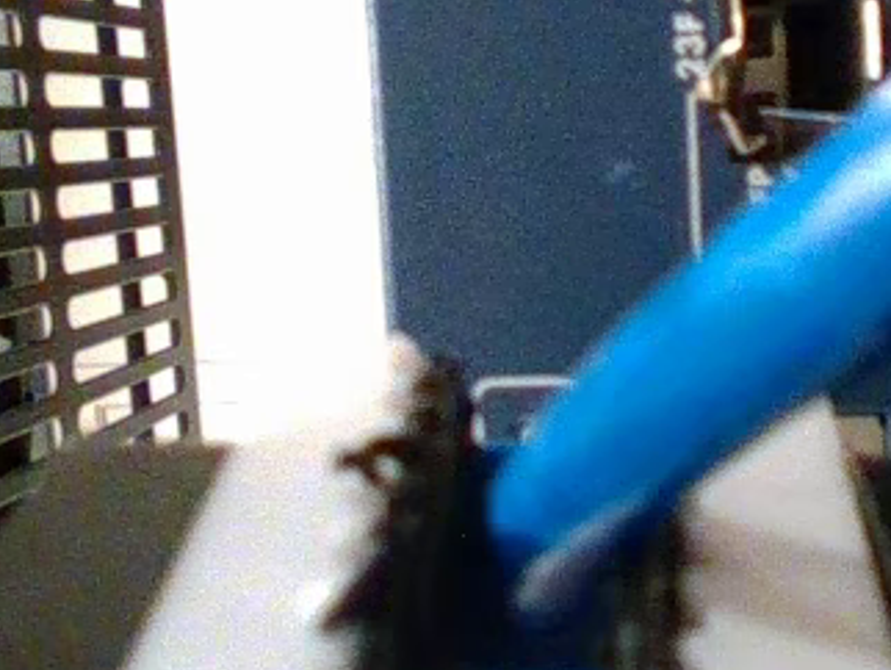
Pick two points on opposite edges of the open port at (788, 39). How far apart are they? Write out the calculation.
Actual size ≈ 1.1 cm
Endpoints: (726, 28), (886, 57)
Size in the image = √((886 − 726)² + (57 − 28)²) = 163 px
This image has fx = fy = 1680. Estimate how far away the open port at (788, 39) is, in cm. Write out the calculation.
Distance = focal length × actual size ÷ size in the image = 1680 × 1.1 ÷ 163 = 11.3 cm
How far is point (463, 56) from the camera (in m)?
0.122
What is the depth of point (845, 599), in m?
0.079
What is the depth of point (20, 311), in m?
0.423
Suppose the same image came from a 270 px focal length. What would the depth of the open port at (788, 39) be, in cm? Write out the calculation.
Distance = focal length × actual size ÷ size in the image = 270 × 1.1 ÷ 163 = 1.8 cm
